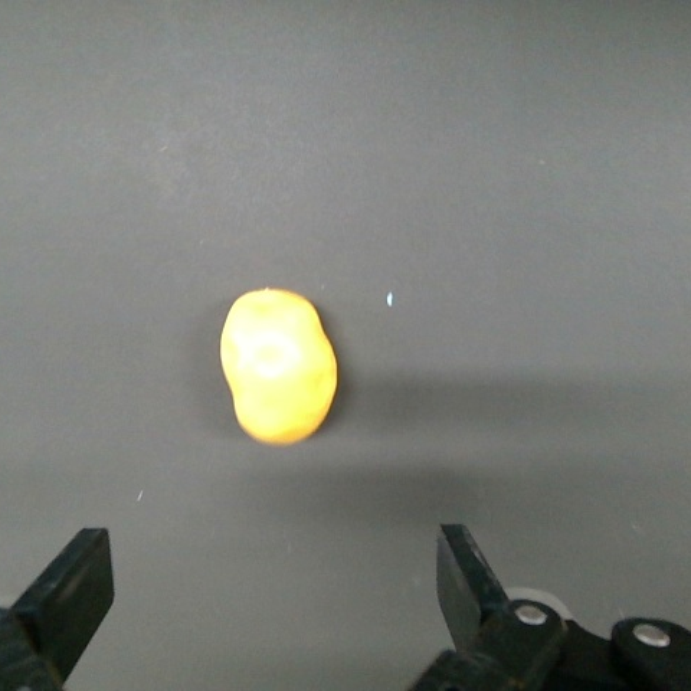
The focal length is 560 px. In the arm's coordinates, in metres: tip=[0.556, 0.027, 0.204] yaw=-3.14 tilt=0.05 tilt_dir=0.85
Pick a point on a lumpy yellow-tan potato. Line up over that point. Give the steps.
Lumpy yellow-tan potato: at (275, 349)
Going straight down, the gripper lands at: (302, 423)
Gap right in the picture ≈ -0.015 m
Gap up in the picture ≈ 0.045 m
Picture right, in the arm's axes = (cos(yaw), sin(yaw)) = (cos(-3.14), sin(-3.14)) = (-1.000, -0.002)
Picture up, in the arm's axes = (-sin(yaw), cos(yaw)) = (0.002, -1.000)
Move = gap right × picture right + gap up × picture up = -0.015 × (-1.000, -0.002) + 0.045 × (0.002, -1.000) = (0.015, -0.045) m
Target = tip + move = (0.556, 0.027) + (0.015, -0.045) = (0.571, -0.018) m
Length of the move = √(0.015² + (-0.045)²) = 0.047 m
Lined up before the move (within 0.02 m)? 0.047 ≥ 0.02, so no
